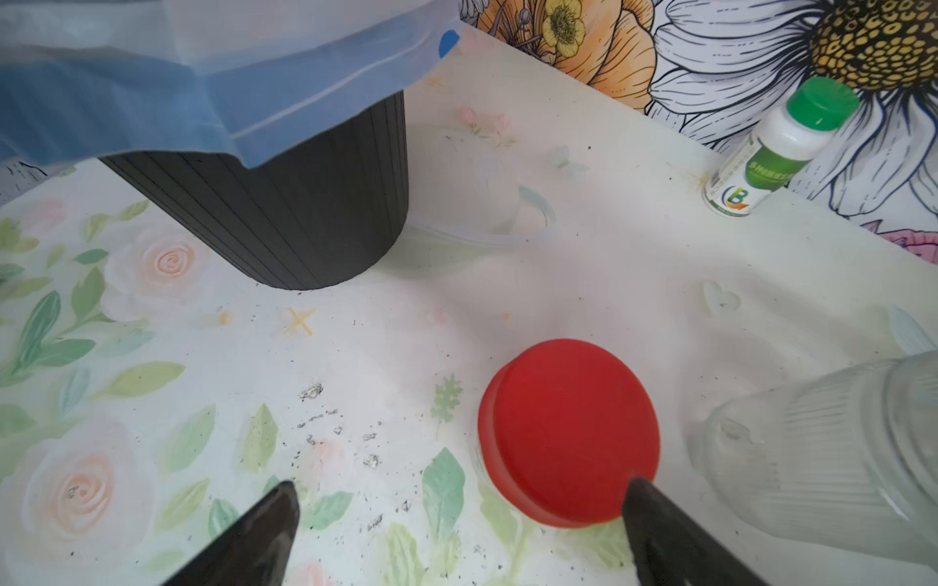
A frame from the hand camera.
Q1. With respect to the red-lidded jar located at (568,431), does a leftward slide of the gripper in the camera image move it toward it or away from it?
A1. away from it

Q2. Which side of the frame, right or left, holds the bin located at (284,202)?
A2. left

